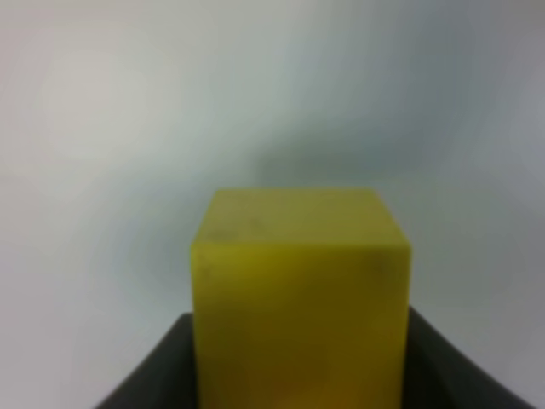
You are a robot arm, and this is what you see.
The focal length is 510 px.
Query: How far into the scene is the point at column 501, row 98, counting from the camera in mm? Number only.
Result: 151
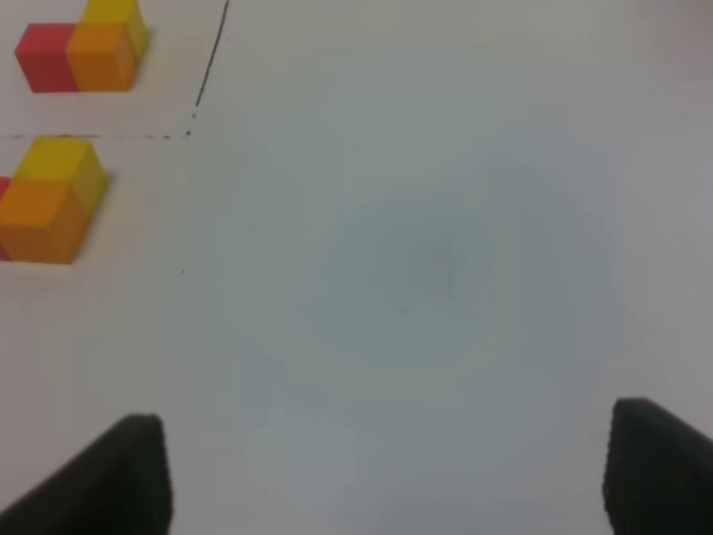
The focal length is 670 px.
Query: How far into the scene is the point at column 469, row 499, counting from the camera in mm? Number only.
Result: 350
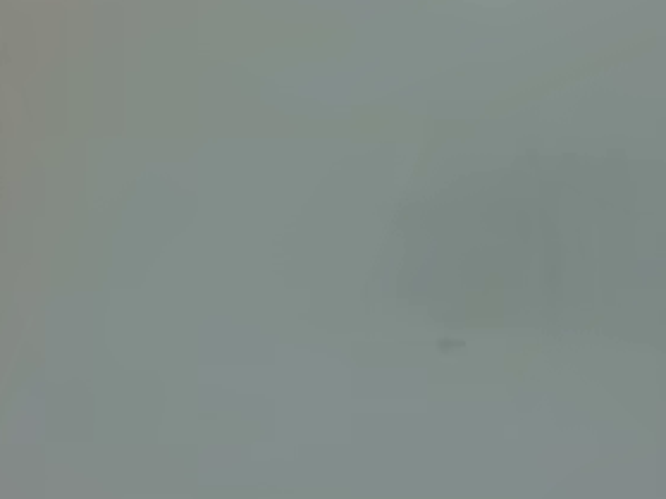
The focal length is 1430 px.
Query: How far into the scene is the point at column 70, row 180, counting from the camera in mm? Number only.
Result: 475
